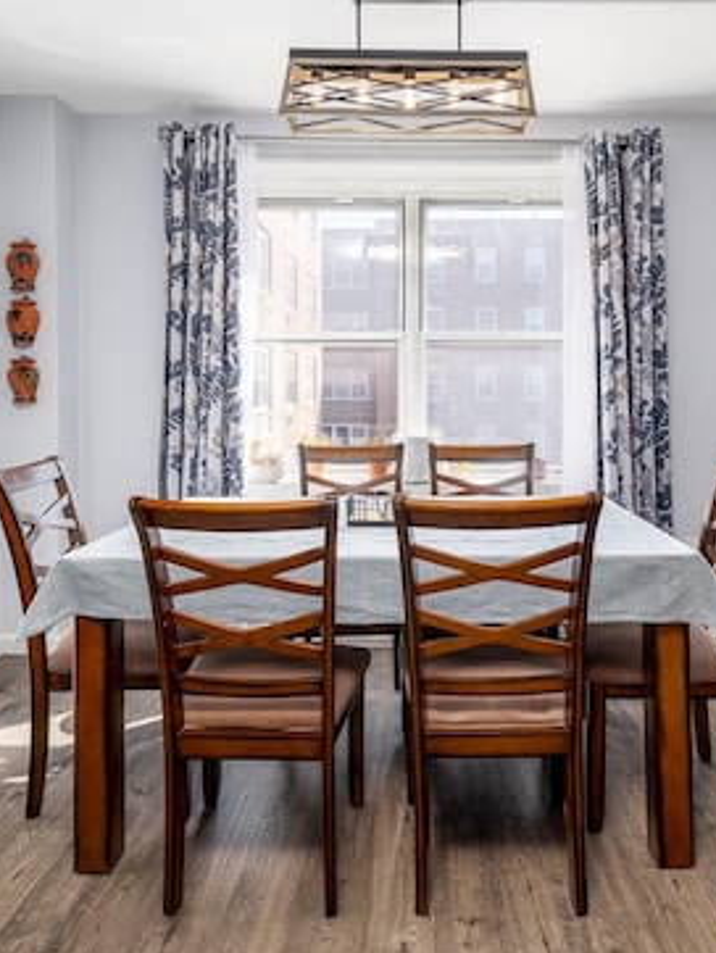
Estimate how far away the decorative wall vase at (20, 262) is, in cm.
389.5
